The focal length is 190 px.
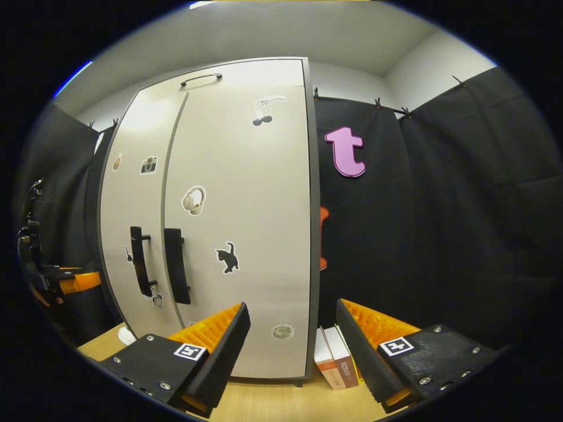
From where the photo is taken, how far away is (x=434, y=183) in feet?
2.429

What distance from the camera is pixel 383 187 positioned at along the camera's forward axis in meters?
0.862

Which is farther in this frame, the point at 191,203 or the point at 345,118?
the point at 345,118

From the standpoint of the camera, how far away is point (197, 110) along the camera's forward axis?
0.346 metres

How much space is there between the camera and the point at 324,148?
886 mm

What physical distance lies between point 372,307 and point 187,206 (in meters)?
0.991

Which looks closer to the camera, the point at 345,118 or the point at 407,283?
the point at 407,283

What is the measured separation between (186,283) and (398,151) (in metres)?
1.169

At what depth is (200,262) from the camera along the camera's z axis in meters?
0.305

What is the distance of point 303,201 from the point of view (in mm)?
342

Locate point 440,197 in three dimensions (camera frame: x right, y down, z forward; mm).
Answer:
(805, -83, 703)

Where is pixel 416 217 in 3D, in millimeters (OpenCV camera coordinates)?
(733, 33, 831)

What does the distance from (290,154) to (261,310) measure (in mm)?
345

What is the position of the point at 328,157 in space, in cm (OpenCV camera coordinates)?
(23.0, -30.0, 88.0)

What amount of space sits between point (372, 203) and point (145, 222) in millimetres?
911

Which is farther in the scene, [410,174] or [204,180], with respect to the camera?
[410,174]

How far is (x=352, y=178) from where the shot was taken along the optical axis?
87.1 centimetres

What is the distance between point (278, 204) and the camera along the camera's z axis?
1.097 feet

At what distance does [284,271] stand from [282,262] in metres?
0.021

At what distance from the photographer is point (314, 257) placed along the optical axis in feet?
1.110

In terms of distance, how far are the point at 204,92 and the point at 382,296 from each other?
3.939ft
